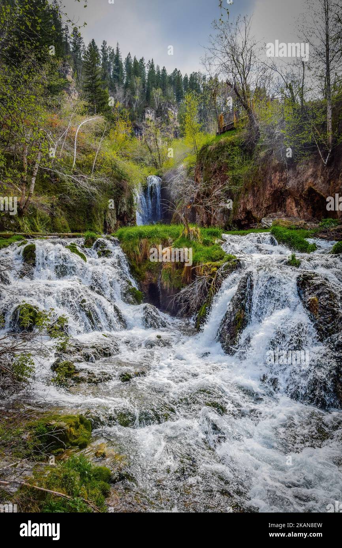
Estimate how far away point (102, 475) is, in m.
3.22
